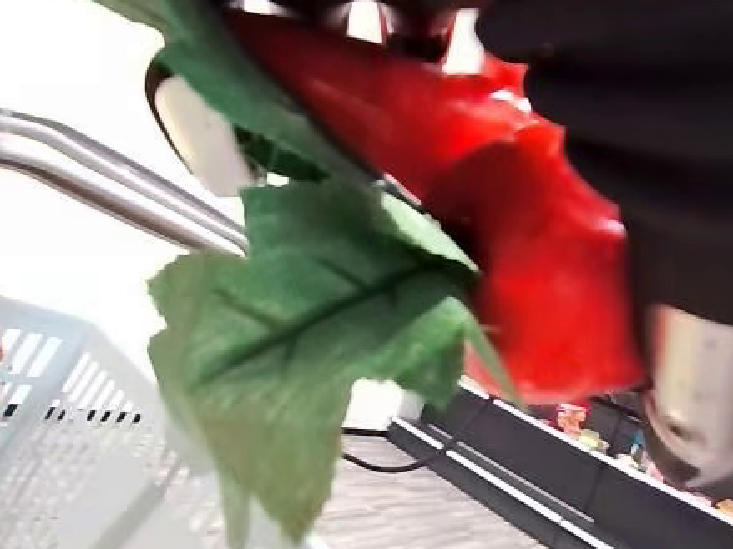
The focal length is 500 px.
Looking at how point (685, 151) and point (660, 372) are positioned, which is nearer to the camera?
point (685, 151)

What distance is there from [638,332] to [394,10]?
7.0cm

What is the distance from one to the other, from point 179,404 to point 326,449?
0.027 metres

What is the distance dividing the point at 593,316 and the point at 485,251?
0.062 feet

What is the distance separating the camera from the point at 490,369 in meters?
0.089

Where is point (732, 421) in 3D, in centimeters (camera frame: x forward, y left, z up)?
(7.7, -5.8, -2.3)

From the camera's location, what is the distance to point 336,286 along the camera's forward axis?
0.258ft

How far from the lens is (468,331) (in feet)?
0.274

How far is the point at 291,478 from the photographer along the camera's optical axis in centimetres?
7.9

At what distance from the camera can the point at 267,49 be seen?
7.9cm

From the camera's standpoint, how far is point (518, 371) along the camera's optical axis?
3.35 inches

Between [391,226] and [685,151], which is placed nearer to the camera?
[685,151]

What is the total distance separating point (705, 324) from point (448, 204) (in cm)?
3.9

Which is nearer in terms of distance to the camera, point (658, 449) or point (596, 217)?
point (596, 217)

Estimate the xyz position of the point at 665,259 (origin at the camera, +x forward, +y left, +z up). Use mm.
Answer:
(62, -37, 2)

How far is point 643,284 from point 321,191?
50 millimetres

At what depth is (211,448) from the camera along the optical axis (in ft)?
0.278

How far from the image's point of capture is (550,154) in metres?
0.072

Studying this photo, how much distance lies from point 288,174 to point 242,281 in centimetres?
2.9

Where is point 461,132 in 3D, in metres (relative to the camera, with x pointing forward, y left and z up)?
(0.085, -0.016, 0.024)

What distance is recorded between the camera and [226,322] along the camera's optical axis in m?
0.082
